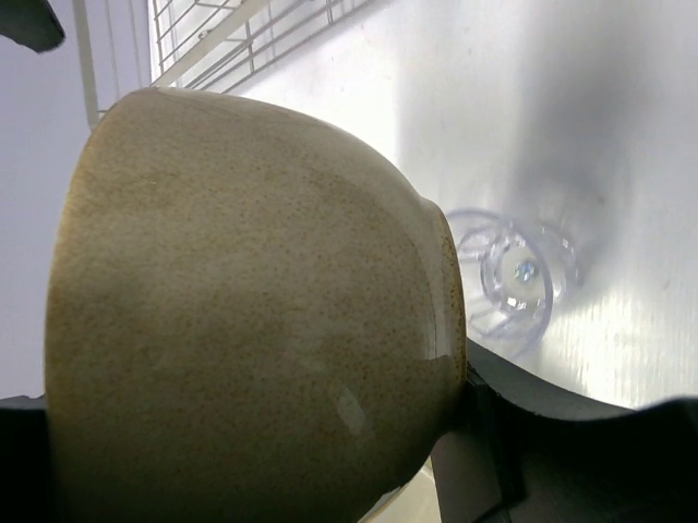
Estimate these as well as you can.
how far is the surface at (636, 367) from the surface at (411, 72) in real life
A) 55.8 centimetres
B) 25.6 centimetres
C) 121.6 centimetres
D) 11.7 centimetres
B
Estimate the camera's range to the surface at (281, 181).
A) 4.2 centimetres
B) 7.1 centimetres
B
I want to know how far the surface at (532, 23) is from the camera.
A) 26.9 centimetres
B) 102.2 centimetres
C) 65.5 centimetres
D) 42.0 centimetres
A
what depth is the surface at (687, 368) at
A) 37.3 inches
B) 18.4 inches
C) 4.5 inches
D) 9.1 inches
D
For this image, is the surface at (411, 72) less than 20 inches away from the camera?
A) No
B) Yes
B
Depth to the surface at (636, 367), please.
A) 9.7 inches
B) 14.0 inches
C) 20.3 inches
A
